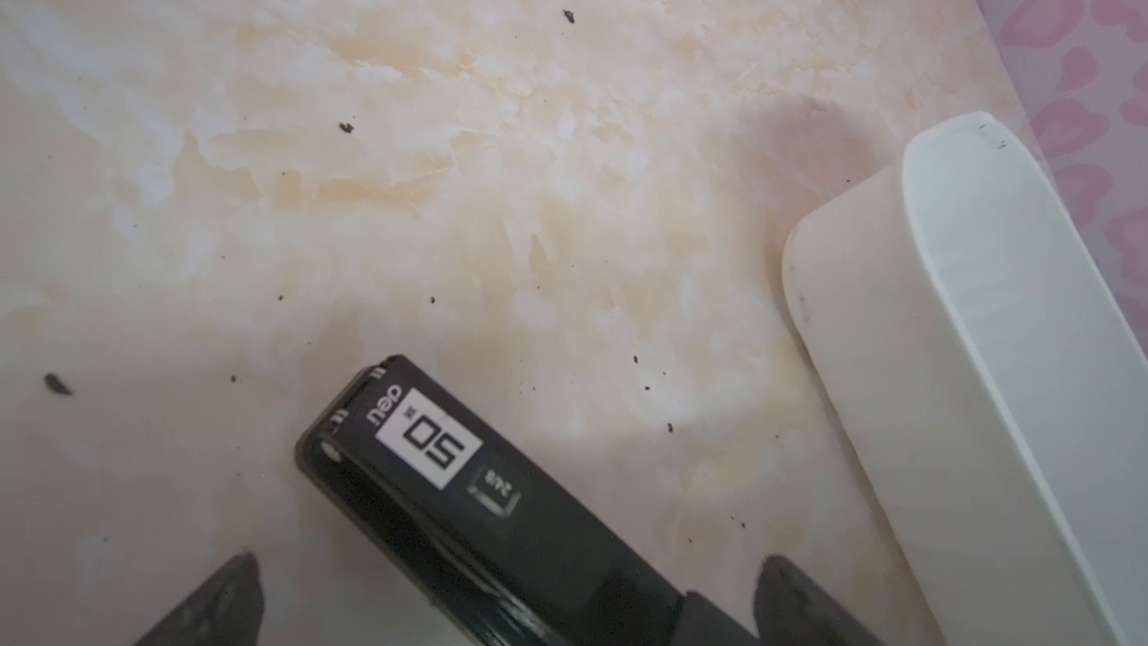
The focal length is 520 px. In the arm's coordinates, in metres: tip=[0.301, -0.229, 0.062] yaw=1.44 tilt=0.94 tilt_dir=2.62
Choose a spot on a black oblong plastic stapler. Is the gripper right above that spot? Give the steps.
Black oblong plastic stapler: at (504, 516)
Spot straight below the gripper: (448, 575)
Gap right in the image ~ 0.008 m
Gap up in the image ~ 0.011 m
Image right, in the arm's axes = (cos(yaw), sin(yaw)) = (cos(1.44), sin(1.44)) = (0.130, 0.991)
Image up, in the arm's axes = (-sin(yaw), cos(yaw)) = (-0.991, 0.130)
Move = gap right * image right + gap up * image up = 0.008 * (0.130, 0.991) + 0.011 * (-0.991, 0.130) = (-0.010, 0.009) m
New position = tip + move = (0.301, -0.229) + (-0.010, 0.009) = (0.291, -0.220) m
Length of the move = sqrt((-0.010)**2 + 0.009**2) = 0.013 m
Lined up (within 0.02 m)? 0.013 < 0.02, so yes
